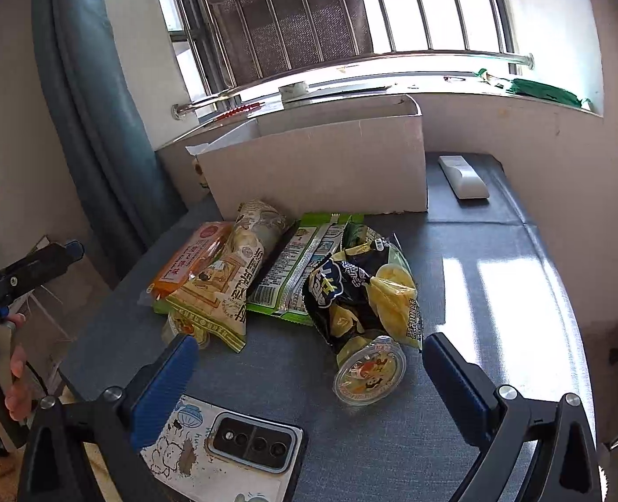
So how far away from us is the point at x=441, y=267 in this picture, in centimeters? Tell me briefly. Relative to the camera, the point at x=441, y=267 sits at a depth of 23 centimeters.
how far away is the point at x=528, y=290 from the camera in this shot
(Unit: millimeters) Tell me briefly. Along the camera's viewing axis, the point at x=528, y=290 is 180 millimeters out.
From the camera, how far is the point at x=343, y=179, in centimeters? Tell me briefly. From the viewpoint of this photo, the point at x=343, y=179 is 31 centimeters away.
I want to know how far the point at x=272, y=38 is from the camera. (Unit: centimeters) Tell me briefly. The estimated depth of the point at x=272, y=38 from the camera is 77 centimeters.
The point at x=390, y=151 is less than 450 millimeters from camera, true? Yes.
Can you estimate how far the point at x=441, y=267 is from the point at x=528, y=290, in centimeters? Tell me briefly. Between the point at x=528, y=290 and the point at x=441, y=267, the distance is 9 centimeters.
